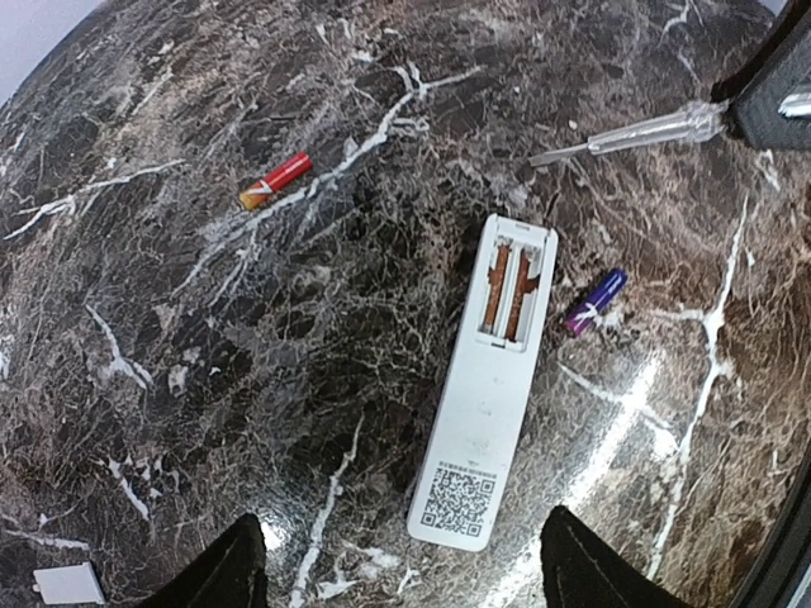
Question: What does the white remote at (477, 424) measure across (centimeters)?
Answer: Around 3.5 cm.

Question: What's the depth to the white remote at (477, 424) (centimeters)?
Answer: Around 17.2 cm.

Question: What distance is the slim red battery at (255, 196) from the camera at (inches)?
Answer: Around 8.6 in.

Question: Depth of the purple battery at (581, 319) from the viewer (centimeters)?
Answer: Around 19.3 cm.

